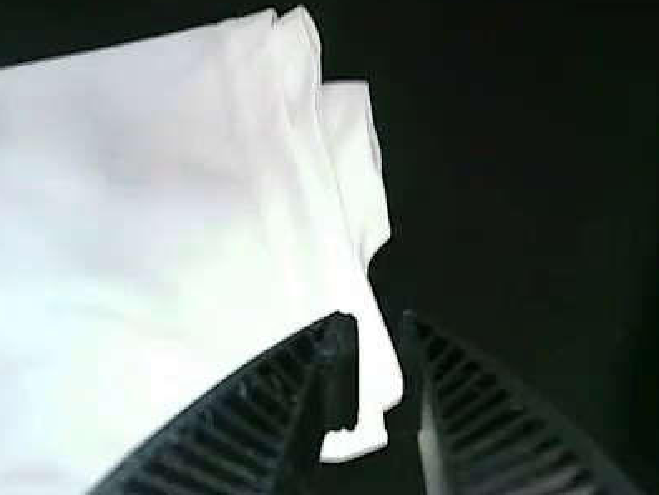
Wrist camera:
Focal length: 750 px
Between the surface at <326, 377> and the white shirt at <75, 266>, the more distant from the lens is the white shirt at <75, 266>.
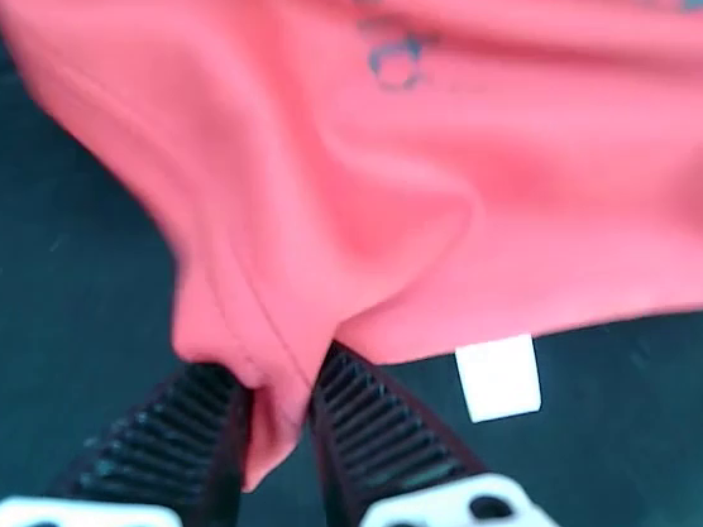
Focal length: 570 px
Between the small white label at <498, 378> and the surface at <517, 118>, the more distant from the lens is the small white label at <498, 378>.
